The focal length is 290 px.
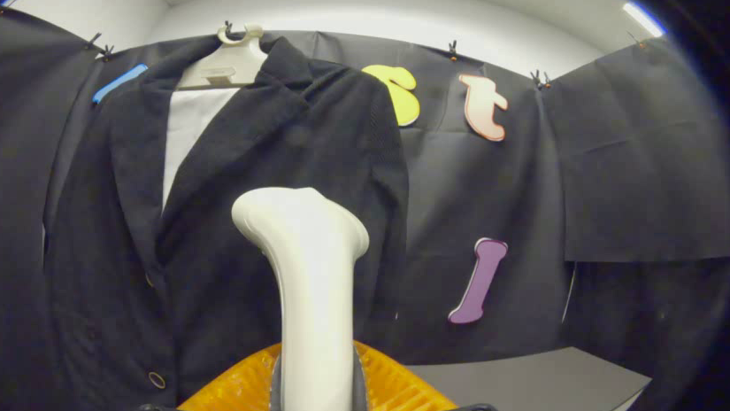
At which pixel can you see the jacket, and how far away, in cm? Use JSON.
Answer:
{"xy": [225, 260], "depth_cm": 21.1}

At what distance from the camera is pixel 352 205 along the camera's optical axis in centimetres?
25.0

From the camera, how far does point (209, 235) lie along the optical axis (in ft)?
0.699

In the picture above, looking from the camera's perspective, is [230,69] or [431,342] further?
[431,342]

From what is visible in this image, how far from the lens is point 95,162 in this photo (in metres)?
0.188

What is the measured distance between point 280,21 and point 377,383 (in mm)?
1246

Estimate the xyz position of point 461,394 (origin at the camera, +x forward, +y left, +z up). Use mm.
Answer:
(311, -159, -309)

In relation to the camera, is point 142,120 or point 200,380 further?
point 142,120

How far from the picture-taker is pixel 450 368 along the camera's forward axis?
1.350 feet

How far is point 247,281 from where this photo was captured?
0.212 metres

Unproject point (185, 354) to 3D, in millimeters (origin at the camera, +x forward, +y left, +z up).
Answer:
(177, 152, -147)

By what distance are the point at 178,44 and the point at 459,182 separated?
1.117m

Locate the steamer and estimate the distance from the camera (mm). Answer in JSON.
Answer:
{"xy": [312, 333], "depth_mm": 104}

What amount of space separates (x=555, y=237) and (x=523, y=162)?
30.1 cm

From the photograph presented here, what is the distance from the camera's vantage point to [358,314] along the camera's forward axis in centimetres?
22.1

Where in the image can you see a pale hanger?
[229, 61]

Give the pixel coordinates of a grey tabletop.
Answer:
(535, 390)

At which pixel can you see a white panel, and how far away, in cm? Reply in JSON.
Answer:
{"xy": [188, 129], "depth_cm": 24.1}

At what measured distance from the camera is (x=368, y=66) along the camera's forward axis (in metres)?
0.841

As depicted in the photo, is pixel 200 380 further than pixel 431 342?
No

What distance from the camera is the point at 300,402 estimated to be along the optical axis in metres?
0.080

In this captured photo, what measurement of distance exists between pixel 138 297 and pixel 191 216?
101mm
